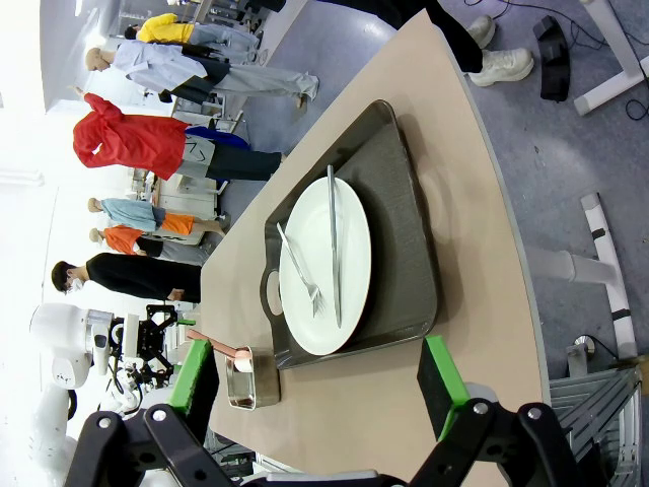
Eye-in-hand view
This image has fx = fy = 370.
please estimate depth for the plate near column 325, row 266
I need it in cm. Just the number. 52.9
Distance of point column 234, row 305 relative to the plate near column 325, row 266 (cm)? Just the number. 48.3
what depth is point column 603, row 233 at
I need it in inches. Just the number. 32.0
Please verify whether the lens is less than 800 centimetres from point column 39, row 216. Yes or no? yes
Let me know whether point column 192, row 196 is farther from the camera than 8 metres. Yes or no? no
